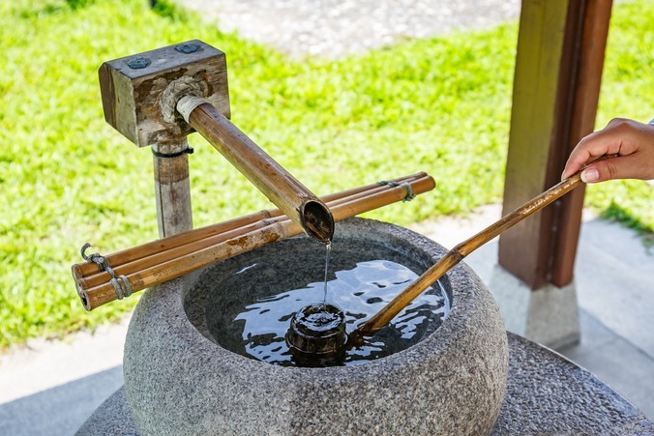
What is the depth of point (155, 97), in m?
2.19
